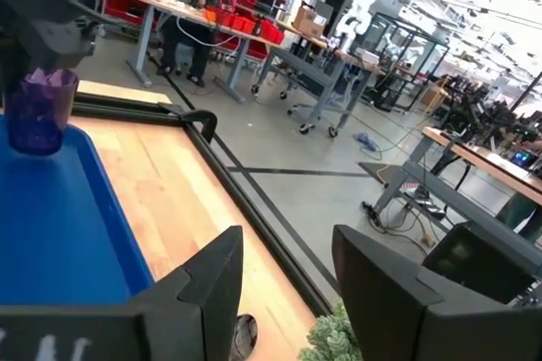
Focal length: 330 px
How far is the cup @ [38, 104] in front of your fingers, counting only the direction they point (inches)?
Roughly 12.8in.

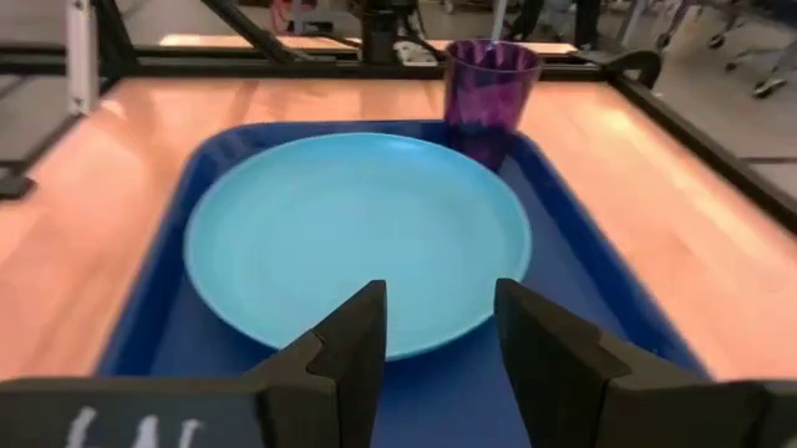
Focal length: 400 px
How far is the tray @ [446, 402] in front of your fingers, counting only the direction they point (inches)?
Roughly 3.5in.

